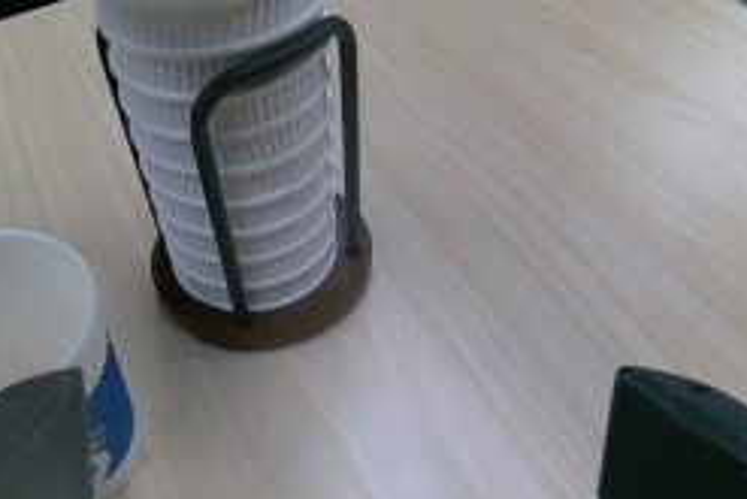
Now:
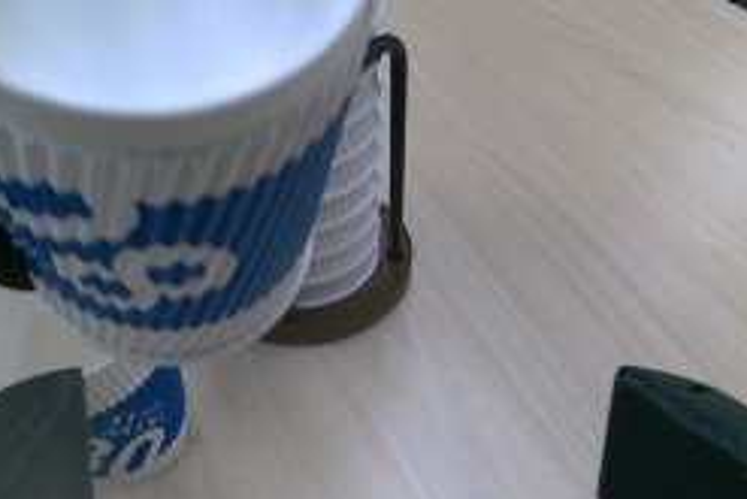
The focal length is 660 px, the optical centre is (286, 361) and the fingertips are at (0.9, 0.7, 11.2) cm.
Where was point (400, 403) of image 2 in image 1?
[364, 410]
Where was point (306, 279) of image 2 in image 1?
[260, 281]
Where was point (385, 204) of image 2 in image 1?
[340, 195]
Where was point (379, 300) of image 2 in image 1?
[338, 300]
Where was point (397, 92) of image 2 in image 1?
[348, 75]
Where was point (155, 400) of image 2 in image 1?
[98, 423]
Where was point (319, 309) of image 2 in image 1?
[274, 312]
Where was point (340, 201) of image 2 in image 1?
[292, 197]
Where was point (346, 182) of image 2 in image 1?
[297, 177]
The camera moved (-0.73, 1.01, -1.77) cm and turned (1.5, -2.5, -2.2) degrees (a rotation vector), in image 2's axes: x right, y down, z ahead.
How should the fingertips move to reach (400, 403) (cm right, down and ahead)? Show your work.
Same point in image 1: (364, 410)
Lens distortion: small
With the camera's turn undone = (364, 410) rotated by (-1.5, 2.5, 2.2) degrees = (391, 431)
Disparity in y = 431 - 403 = 28 px
Pixels from centre = 431 - 361 = 70 px
Depth = (focal length · move down - pixels from centre · move ahead) / disparity = (660 · 1.01 - 70 · (-1.77)) / 28 = (666.6 - (-123.9)) / 28 = 790.5 / 28 = 28.2 cm
Right of the camera = (x - centre x) · depth / focal length = (400 - 286) · 28.2 / 660 = 4.9 cm
Down from the camera = (y - centre y) · depth / focal length = (403 - 361) · 28.2 / 660 = 1.8 cm
From the fingertips = (right, down, depth) - fingertips = (4.9, 1.8, 28.2) - (0.9, 0.7, 11.2) = (4.0, 1.1, 17.0) cm
Between the fingers? no
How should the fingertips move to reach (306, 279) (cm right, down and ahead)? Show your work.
Same point in image 1: (260, 281)
Lens distortion: small
With the camera's turn undone = (260, 281) rotated by (-1.5, 2.5, 2.2) degrees = (292, 298)
Disparity in y = 298 - 279 = 19 px
Pixels from centre = 298 - 361 = -63 px
Depth = (focal length · move down - pixels from centre · move ahead) / disparity = (660 · 1.01 - (-63) · (-1.77)) / 19 = (666.6 - 111.51) / 19 = 555.09 / 19 = 29.2 cm
Right of the camera = (x - centre x) · depth / focal length = (306 - 286) · 29.2 / 660 = 0.9 cm
Down from the camera = (y - centre y) · depth / focal length = (279 - 361) · 29.2 / 660 = -3.6 cm
From the fingertips = (right, down, depth) - fingertips = (0.9, -3.6, 29.2) - (0.9, 0.7, 11.2) = (0.0, -4.3, 18.0) cm
Between the fingers? no
